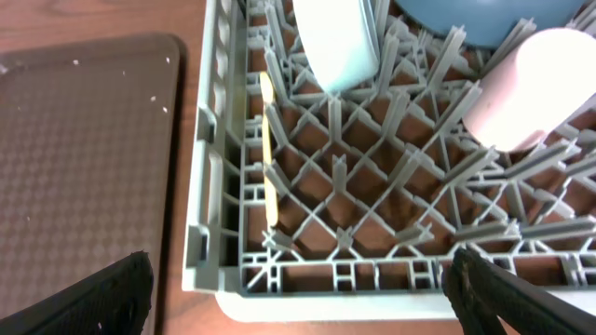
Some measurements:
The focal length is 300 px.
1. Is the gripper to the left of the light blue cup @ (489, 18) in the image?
Yes
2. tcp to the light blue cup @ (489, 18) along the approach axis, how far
8.5 inches ahead.
